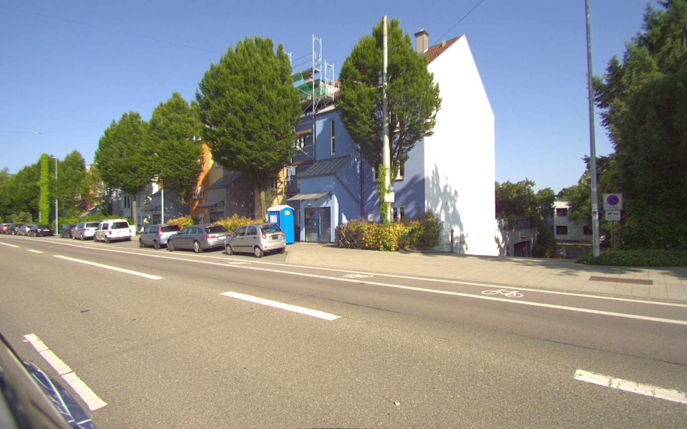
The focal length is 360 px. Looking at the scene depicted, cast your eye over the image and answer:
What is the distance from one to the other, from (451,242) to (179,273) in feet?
42.6

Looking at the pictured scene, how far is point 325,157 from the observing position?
22574 mm

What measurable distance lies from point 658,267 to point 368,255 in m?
9.41

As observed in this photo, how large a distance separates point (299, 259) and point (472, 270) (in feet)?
23.2

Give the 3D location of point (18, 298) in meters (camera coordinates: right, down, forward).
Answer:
(-6.40, 1.66, 7.15)

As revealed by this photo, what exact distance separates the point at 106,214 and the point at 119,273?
39.1m

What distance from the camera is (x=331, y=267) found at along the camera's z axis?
12.7 metres

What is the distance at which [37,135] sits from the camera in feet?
65.3

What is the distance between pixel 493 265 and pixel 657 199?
6.23 meters

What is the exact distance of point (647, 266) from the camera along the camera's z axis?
1054 centimetres

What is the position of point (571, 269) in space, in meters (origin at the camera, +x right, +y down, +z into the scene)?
(6.85, 1.59, 10.46)

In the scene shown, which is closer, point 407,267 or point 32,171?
point 407,267

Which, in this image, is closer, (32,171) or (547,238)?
(547,238)

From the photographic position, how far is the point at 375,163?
711 inches

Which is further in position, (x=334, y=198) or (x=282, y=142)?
(x=282, y=142)

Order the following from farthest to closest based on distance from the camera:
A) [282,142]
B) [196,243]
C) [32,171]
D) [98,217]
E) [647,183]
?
[32,171], [98,217], [282,142], [196,243], [647,183]

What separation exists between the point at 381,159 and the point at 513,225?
19.0 meters

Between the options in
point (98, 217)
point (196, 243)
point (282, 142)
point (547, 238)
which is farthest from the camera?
point (98, 217)

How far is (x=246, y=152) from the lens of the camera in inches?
854

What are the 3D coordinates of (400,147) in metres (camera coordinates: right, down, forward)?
(2.99, -3.06, 17.09)

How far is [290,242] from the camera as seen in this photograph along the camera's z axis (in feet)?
68.9

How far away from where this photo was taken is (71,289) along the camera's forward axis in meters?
7.91

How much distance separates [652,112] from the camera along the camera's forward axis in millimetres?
11890
